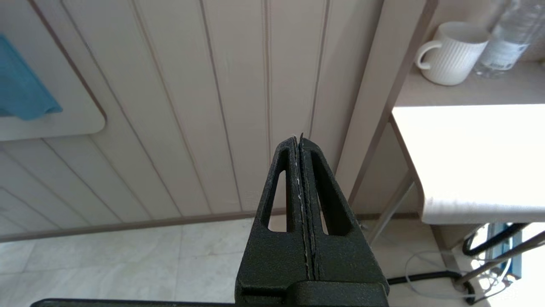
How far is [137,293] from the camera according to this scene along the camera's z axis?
101.6 cm

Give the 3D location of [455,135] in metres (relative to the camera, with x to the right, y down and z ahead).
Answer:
(0.324, -0.032, 0.491)

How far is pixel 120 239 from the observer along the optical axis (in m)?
1.14

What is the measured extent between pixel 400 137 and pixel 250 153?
49.8 cm

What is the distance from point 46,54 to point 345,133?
2.528ft

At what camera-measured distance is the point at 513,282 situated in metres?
1.05

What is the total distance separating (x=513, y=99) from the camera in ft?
1.80

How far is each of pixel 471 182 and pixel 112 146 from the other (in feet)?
2.84

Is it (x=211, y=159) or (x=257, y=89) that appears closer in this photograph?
(x=257, y=89)

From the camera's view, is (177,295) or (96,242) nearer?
(177,295)

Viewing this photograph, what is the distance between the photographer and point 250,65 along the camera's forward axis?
656mm

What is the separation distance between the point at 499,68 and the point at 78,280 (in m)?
1.46

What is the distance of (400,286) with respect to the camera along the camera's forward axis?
1.05 m

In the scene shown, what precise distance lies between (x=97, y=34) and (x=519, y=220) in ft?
2.82

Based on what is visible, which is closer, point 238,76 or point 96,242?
point 238,76

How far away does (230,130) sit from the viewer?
0.81 meters

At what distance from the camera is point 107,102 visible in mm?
689

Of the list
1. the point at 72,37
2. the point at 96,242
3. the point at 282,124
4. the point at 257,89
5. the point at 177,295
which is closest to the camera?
the point at 72,37

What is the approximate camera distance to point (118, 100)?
689 mm

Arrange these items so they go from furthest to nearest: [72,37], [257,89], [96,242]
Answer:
[96,242] > [257,89] > [72,37]

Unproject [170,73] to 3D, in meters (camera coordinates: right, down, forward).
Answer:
(-0.238, -0.187, 0.648)

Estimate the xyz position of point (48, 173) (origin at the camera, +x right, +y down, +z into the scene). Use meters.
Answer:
(-0.702, 0.062, 0.865)

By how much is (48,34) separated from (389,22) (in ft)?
2.15
